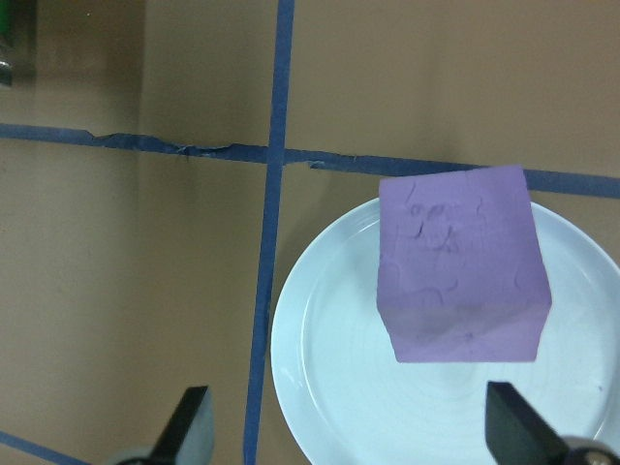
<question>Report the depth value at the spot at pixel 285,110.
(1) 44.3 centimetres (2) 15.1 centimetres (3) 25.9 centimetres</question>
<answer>(3)</answer>
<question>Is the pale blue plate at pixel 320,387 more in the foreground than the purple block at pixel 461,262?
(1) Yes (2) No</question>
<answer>(2)</answer>
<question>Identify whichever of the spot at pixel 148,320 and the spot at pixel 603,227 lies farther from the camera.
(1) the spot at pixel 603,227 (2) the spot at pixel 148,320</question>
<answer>(2)</answer>
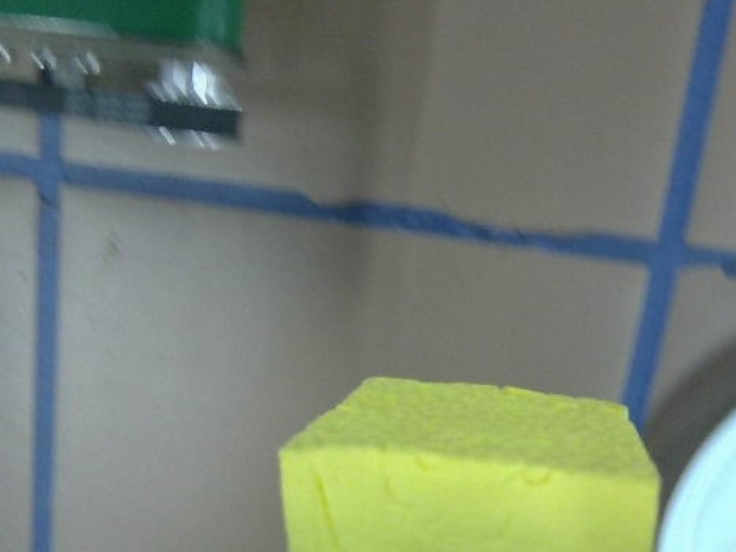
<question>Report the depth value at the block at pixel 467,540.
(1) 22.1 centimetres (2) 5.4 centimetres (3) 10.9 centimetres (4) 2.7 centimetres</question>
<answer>(3)</answer>
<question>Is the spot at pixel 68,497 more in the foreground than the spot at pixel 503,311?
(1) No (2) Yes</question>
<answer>(1)</answer>
